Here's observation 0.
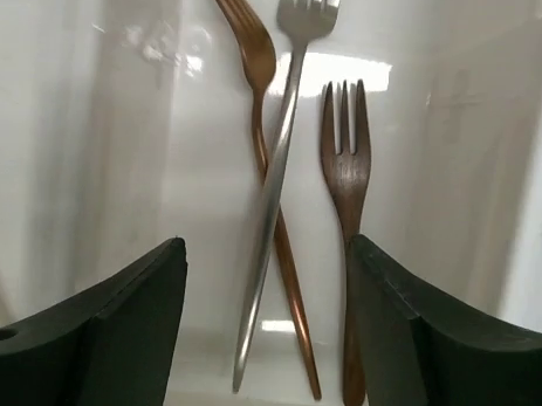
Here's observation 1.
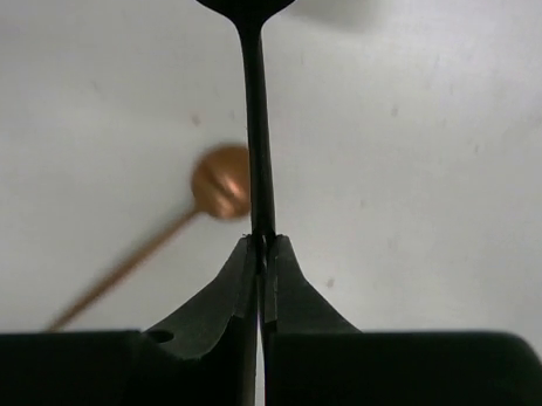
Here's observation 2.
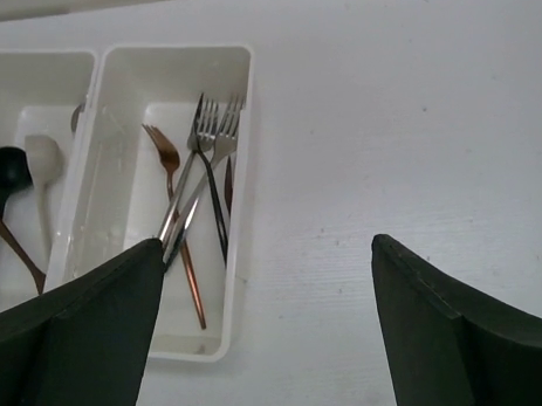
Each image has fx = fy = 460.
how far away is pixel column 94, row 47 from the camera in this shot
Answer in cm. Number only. 53.3
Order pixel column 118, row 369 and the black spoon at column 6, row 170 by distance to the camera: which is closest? pixel column 118, row 369
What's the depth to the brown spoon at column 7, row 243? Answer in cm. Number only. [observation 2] 46.7
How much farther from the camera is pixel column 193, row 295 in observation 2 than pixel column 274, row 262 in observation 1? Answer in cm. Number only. 31.5
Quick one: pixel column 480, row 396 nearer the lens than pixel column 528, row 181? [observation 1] yes
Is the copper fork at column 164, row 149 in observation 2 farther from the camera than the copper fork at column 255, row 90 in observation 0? yes
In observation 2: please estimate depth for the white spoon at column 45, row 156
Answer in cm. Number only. 45.8
